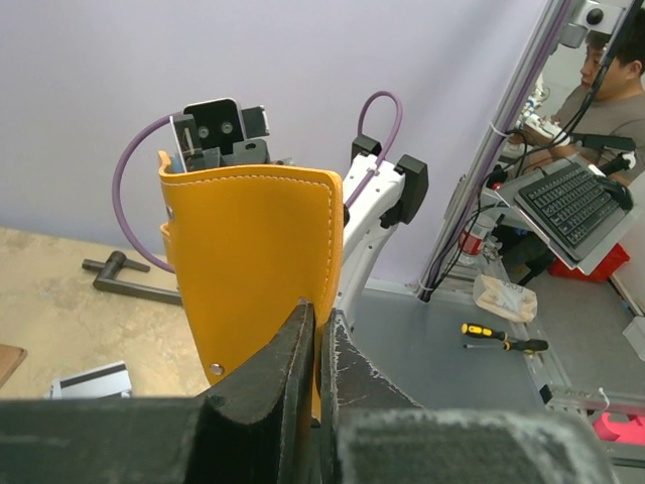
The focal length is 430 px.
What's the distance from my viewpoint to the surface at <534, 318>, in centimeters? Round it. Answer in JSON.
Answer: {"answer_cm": 99}
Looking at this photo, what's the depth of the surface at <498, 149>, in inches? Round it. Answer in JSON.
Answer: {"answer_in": 31}
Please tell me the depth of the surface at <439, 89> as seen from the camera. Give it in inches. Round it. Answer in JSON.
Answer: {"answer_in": 29}
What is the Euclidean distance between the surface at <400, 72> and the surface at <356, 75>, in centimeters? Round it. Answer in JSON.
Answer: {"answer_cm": 8}
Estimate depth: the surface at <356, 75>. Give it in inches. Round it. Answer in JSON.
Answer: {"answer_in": 29}
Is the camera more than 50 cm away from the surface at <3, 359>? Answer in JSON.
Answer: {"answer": true}
